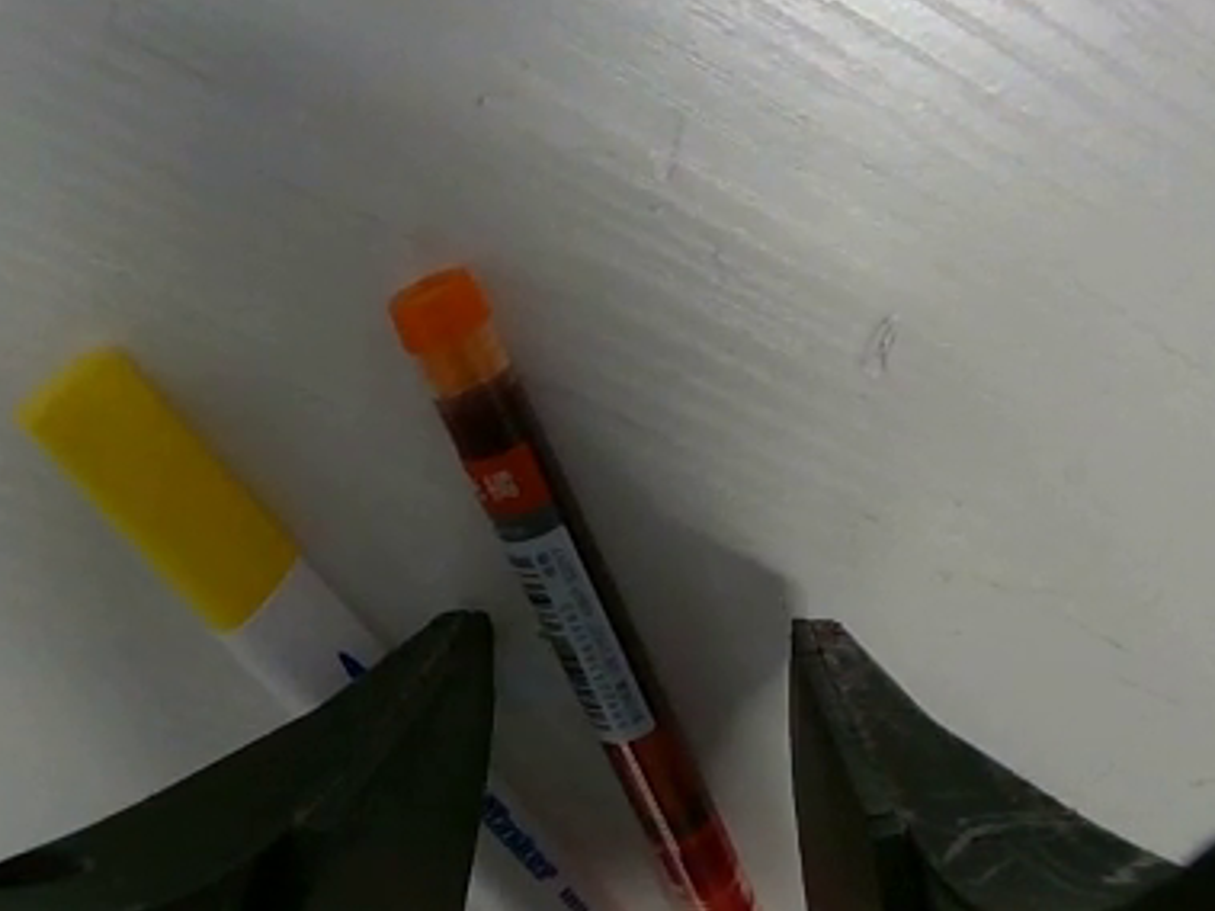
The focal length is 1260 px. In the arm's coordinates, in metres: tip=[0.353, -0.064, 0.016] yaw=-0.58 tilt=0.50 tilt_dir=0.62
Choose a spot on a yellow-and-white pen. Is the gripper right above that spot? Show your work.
Yellow-and-white pen: pixel (97, 415)
Where the gripper would land: (636, 647)
Gap right in the image: about -0.055 m
Gap up in the image: about 0.032 m
Image right, in the arm's axes = (cos(yaw), sin(yaw)) = (cos(-0.58), sin(-0.58)) = (0.836, -0.548)
Image up, in the arm's axes = (-sin(yaw), cos(yaw)) = (0.548, 0.836)
Move = gap right * image right + gap up * image up = -0.055 * (0.836, -0.548) + 0.032 * (0.548, 0.836) = (-0.028, 0.057) m
Target = tip + move = (0.353, -0.064) + (-0.028, 0.057) = (0.325, -0.007) m
Length of the move = sqrt((-0.028)^2 + 0.057^2) = 0.064 m
Lined up (within 0.02 m)? 0.064 >= 0.02, so no
